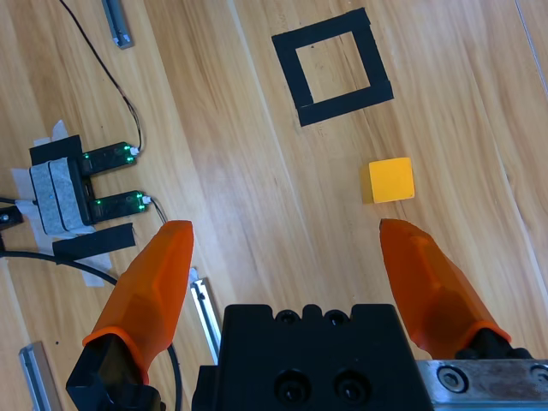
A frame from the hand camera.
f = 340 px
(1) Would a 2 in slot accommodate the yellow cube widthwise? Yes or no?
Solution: yes
